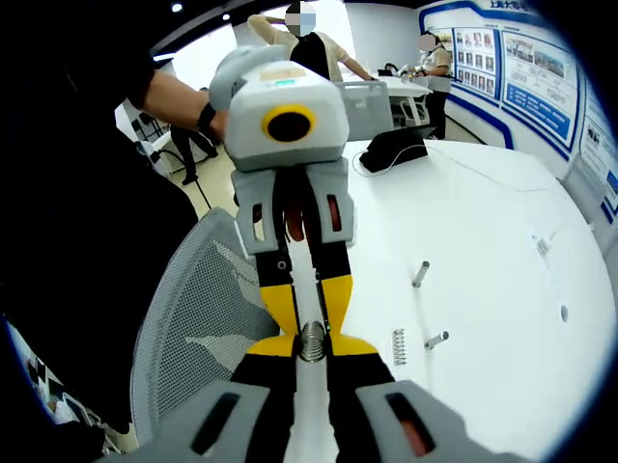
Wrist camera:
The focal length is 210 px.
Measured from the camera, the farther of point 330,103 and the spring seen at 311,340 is the spring seen at 311,340.
